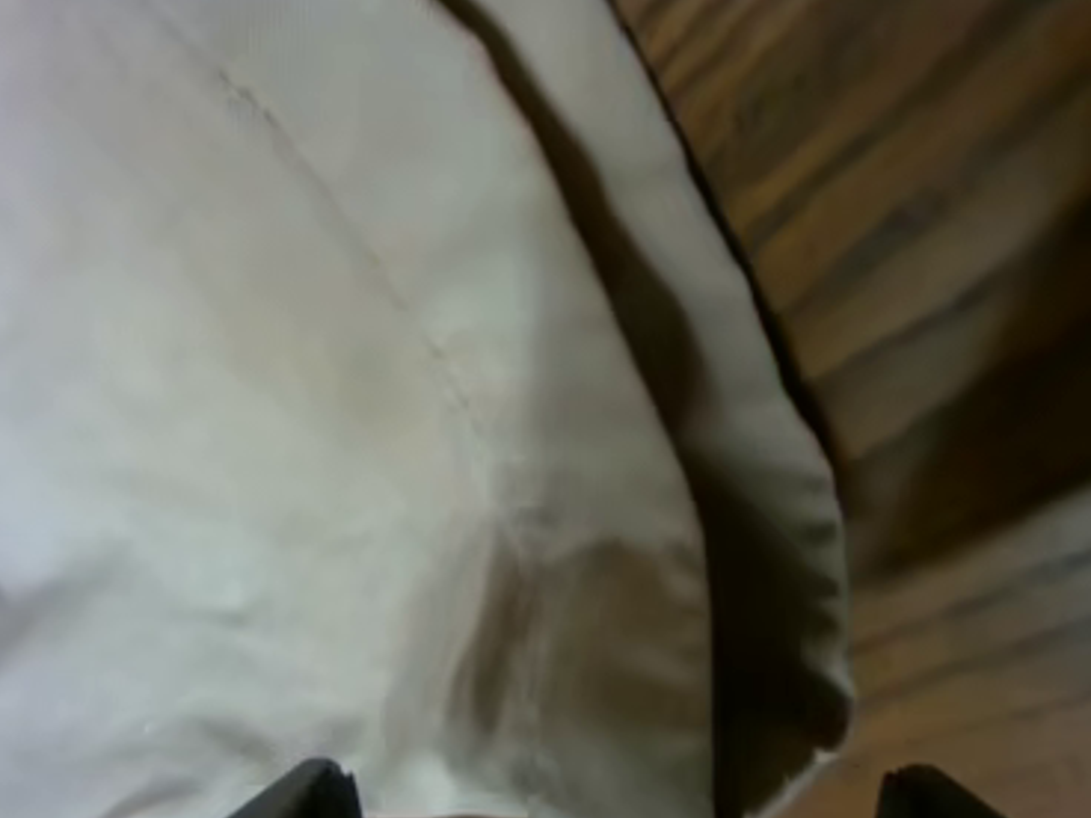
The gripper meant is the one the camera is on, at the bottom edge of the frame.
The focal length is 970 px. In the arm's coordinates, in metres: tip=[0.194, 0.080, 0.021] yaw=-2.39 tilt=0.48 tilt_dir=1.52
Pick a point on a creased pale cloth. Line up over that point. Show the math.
Creased pale cloth: at (244, 446)
Spot straight below the gripper: (611, 814)
Offset right in the picture ≈ -0.062 m
Offset up in the picture ≈ 0.005 m
Picture right, in the arm's axes = (cos(yaw), sin(yaw)) = (cos(-2.39), sin(-2.39)) = (-0.731, -0.683)
Picture up, in the arm's axes = (-sin(yaw), cos(yaw)) = (0.683, -0.731)
Move = offset right × picture right + offset up × picture up = -0.062 × (-0.731, -0.683) + 0.005 × (0.683, -0.731) = (0.049, 0.039) m
New position = tip + move = (0.194, 0.080) + (0.049, 0.039) = (0.243, 0.119) m
Length of the move = √(0.049² + 0.039²) = 0.063 m
Lined up before moving (within 0.02 m)? 0.063 ≥ 0.02, so no
